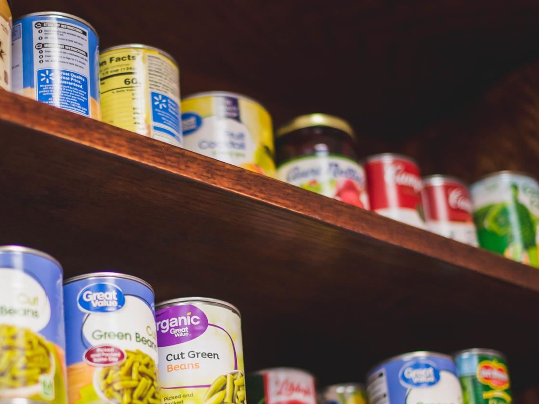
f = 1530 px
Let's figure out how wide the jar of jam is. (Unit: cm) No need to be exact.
8
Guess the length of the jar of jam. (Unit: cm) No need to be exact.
11
